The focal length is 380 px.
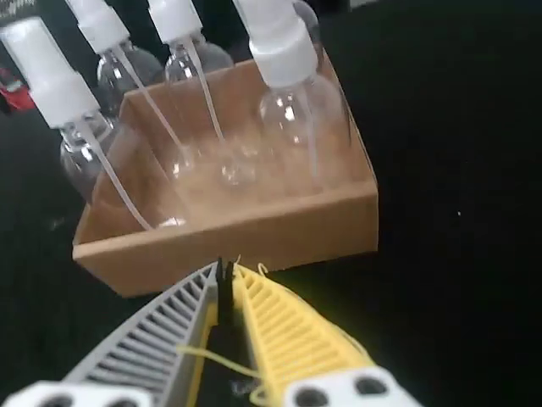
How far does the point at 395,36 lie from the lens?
365 millimetres

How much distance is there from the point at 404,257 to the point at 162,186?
7.20 inches

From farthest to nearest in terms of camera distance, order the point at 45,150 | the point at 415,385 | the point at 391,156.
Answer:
1. the point at 45,150
2. the point at 391,156
3. the point at 415,385

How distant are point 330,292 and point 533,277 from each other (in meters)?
0.099

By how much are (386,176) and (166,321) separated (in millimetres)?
198

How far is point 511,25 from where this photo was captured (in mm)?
329

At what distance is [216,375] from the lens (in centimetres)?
20.0

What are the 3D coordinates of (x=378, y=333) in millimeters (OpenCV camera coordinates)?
(58, 68, 193)

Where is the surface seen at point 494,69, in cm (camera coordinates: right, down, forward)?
(17.9, -9.9, 29.7)

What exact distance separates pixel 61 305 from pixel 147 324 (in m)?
0.193

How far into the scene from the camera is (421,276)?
0.674ft

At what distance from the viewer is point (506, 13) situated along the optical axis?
13.50 inches

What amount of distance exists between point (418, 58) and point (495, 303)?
22.6 cm

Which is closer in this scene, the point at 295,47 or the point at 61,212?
the point at 295,47

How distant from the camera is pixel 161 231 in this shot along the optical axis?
203 millimetres

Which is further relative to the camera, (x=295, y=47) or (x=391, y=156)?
(x=391, y=156)

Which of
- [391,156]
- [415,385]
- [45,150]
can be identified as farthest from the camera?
[45,150]

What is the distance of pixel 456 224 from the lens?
0.719ft

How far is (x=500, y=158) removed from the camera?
0.240 meters

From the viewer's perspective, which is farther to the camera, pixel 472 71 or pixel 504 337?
pixel 472 71

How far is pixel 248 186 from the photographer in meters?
0.281

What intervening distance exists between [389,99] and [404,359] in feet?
0.660

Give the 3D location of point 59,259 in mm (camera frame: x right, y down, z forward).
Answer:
(-146, 45, 280)
